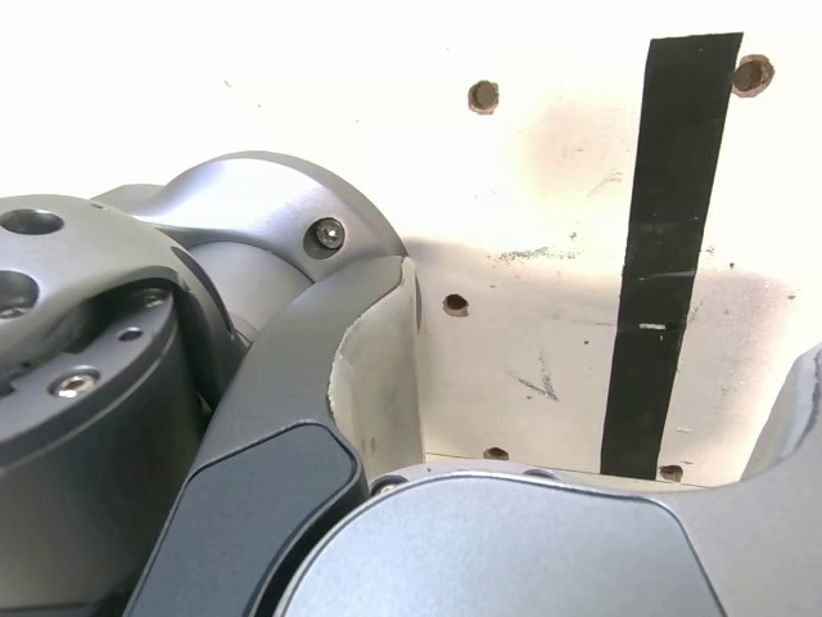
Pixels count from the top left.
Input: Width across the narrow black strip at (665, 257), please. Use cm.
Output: ~2.0 cm
